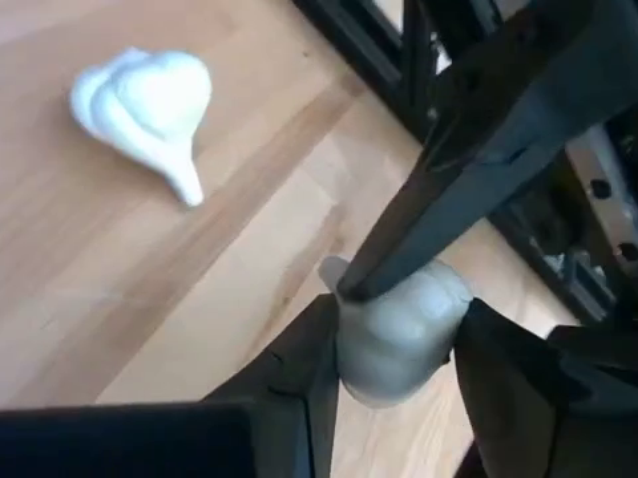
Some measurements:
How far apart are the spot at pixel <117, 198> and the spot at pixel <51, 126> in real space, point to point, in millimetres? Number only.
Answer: 43
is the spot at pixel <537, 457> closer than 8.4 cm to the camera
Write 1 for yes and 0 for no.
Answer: 1
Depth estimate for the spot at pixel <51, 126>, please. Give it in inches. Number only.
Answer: 8.4
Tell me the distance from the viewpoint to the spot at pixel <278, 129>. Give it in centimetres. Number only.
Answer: 29.6
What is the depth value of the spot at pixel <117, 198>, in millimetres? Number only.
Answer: 219
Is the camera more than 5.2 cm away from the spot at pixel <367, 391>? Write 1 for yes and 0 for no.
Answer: 1
